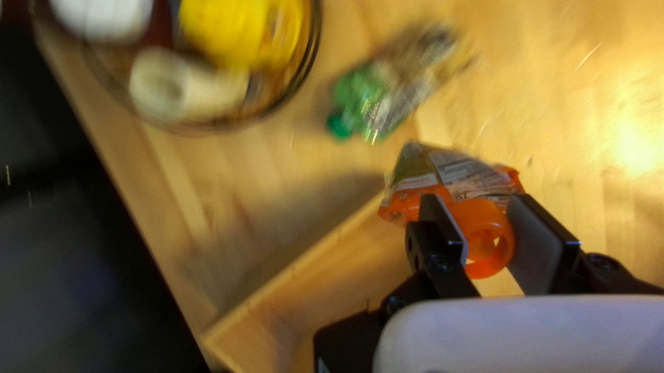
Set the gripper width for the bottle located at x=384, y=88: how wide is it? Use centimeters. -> ~6.5 centimeters
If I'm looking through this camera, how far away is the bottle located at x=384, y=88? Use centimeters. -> ~35.9 centimeters
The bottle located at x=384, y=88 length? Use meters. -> ~0.145 meters
